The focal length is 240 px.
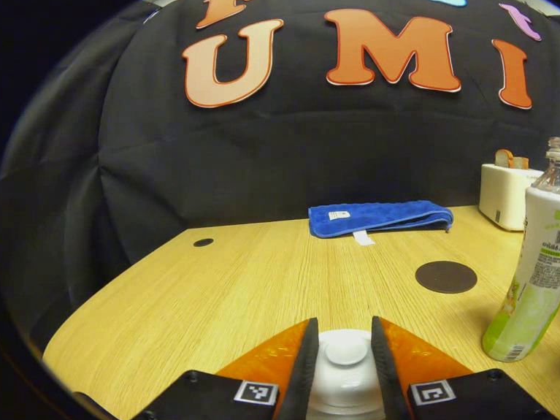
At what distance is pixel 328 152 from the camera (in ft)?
1.901

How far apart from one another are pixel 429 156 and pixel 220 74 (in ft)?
2.073

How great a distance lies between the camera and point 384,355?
8.2 centimetres

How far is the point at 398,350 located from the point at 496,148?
67.1 cm

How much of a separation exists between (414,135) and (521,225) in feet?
1.219

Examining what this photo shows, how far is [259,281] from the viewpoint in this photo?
37.5 cm

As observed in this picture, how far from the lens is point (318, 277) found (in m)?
0.357

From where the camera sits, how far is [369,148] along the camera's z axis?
0.549m

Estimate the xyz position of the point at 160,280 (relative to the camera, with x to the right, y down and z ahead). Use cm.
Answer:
(-24.9, 14.8, 40.6)

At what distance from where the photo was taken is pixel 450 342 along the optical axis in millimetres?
150

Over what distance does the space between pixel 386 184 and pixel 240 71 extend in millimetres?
542

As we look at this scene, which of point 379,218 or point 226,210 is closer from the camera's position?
point 379,218

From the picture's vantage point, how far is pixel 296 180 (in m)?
0.629

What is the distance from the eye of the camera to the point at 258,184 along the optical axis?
25.80 inches

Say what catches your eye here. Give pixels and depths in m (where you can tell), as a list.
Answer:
- wooden table (225,303): 0.318 m
- folded blue towel (380,217): 0.518 m
- bottle (541,259)
- white teacup (344,405)

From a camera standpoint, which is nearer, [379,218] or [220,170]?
[379,218]

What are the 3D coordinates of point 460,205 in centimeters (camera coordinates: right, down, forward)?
(51.3, -2.5, 52.8)

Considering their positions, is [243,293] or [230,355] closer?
[230,355]
